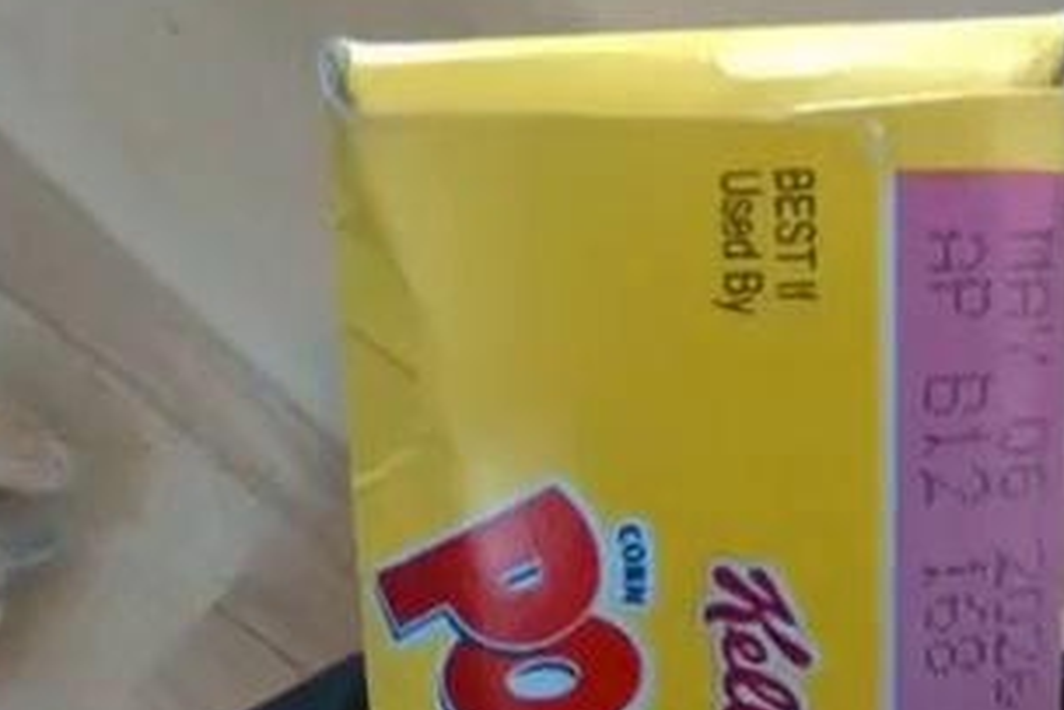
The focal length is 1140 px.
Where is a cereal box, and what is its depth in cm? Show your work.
Position in the image: (708, 232)
Edge pixels: (367, 608), (1056, 583)
Apparent size = sqrt((1056 - 367)**2 + (608 - 583)**2) = 689 px
True size ~ 4.0 cm
Distance = focal length * true size / apparent size = 1140 * 4.0 / 689 = 6.6 cm
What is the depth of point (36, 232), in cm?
17.7
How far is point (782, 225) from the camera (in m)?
0.060
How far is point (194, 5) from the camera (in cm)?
17.2
